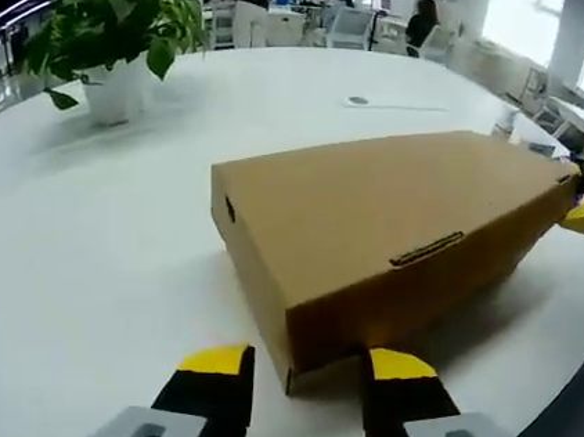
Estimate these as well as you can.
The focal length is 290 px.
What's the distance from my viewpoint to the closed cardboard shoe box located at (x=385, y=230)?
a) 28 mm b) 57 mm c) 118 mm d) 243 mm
c)
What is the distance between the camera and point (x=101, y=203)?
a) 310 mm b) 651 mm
a)
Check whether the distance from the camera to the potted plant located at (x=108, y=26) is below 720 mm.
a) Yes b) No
a)
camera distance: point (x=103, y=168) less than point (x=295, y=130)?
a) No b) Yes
b)
